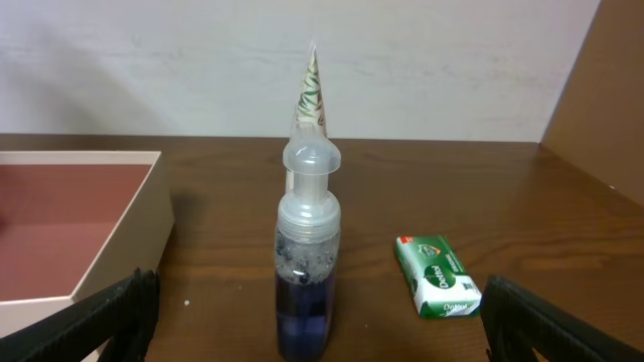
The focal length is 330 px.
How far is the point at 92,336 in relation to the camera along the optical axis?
6.8 cm

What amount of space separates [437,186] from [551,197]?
17.3cm

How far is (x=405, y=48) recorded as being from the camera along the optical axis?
55.3 cm

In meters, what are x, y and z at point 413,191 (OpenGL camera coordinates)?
(0.137, -0.017, -0.477)

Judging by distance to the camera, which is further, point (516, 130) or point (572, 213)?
point (516, 130)

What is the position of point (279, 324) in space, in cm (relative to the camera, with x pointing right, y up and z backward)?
(-2.9, -10.5, -23.5)

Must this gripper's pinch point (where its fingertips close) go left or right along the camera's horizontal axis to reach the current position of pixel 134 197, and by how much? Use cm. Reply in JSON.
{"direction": "left", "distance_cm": 14.9}

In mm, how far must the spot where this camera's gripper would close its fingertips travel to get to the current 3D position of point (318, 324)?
149

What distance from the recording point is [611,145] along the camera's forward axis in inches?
21.03

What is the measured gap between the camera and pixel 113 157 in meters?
0.325

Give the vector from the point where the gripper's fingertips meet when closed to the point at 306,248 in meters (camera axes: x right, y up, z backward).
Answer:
(-0.007, -0.006, -0.096)

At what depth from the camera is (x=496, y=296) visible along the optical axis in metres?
0.089

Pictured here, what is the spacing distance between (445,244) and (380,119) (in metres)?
0.335

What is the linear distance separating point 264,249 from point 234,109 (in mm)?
315

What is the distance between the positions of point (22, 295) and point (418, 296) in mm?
347

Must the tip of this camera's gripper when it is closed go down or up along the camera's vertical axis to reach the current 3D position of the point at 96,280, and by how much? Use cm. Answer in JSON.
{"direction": "down", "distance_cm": 2.9}

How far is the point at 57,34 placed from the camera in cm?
48.6

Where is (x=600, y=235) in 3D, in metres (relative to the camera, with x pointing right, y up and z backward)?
(0.359, -0.072, -0.413)

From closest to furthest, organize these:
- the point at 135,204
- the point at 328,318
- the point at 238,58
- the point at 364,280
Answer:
the point at 328,318 → the point at 135,204 → the point at 364,280 → the point at 238,58

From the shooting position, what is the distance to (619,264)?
14.46 inches

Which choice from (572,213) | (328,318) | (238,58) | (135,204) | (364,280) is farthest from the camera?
(238,58)

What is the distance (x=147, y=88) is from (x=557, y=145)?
76.7 centimetres

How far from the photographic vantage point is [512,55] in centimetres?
57.8

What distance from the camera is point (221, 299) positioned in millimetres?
294

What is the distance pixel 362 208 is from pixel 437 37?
13.11 inches

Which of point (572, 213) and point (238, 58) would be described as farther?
point (238, 58)

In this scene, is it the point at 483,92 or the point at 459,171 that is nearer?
the point at 459,171
